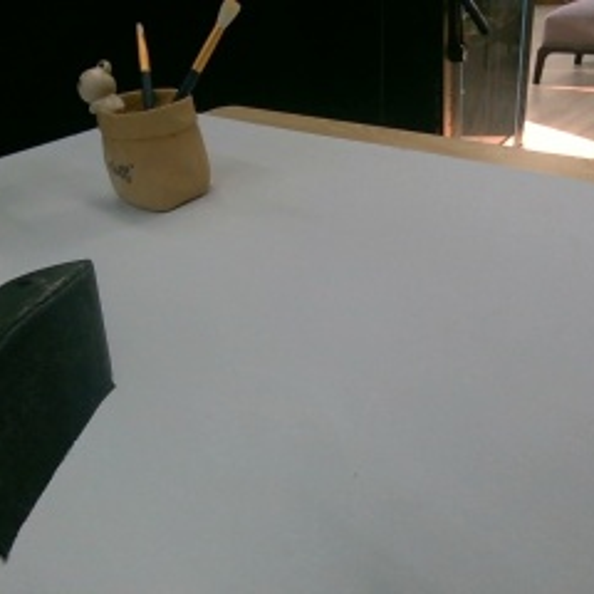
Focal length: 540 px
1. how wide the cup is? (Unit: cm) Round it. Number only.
8
